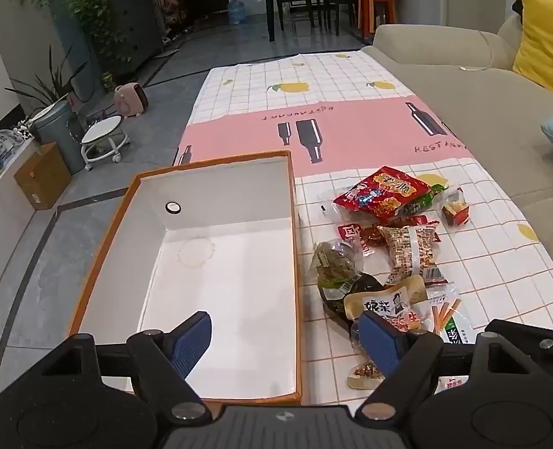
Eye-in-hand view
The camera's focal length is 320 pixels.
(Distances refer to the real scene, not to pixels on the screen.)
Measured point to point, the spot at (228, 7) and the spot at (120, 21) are 2.29 metres apart.
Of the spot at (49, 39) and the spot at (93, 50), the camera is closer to the spot at (49, 39).
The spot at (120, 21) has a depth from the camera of 2.35 metres.
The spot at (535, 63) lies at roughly 0.77 metres from the camera.
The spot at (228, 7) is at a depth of 4.05 metres.
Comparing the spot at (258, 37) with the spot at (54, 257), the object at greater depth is the spot at (258, 37).
